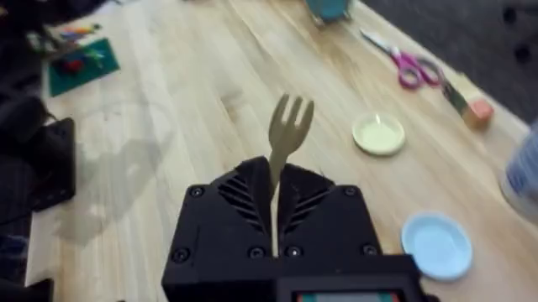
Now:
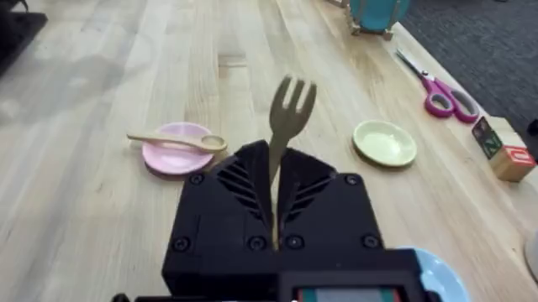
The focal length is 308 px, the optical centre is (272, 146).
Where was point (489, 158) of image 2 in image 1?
[461, 114]
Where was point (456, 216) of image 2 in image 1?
[447, 175]
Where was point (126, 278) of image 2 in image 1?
out of view
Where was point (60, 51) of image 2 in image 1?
[101, 147]
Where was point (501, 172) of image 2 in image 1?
[472, 124]
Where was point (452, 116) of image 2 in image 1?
[424, 83]
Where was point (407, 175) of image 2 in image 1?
[403, 155]
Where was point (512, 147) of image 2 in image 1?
[474, 99]
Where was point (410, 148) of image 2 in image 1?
[400, 130]
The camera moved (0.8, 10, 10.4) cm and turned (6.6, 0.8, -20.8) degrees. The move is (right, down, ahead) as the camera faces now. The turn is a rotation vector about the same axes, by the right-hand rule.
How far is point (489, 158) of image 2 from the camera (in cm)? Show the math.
Same point in image 1: (461, 114)
Lens distortion: small
With the camera's turn undone = (461, 114) rotated by (-6.6, -0.8, 20.8) degrees = (449, 217)
Shift in y = 217 - 158 = 59 px
Pixels from centre = 217 - 146 = 71 px
Depth = (focal length · move down - pixels from centre · move ahead) / shift = (308 · 10 - 71 · 10.4) / 59 = (3080 - 738.4) / 59 = 2341.6 / 59 = 39.7 cm
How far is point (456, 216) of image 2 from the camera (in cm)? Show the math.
Same point in image 1: (447, 175)
Lens distortion: small
With the camera's turn undone = (447, 175) rotated by (-6.6, -0.8, 20.8) degrees = (418, 272)
Shift in y = 272 - 216 = 56 px
Pixels from centre = 272 - 146 = 126 px
Depth = (focal length · move down - pixels from centre · move ahead) / shift = (308 · 10 - 126 · 10.4) / 56 = (3080 - 1310.4) / 56 = 1769.6 / 56 = 31.6 cm
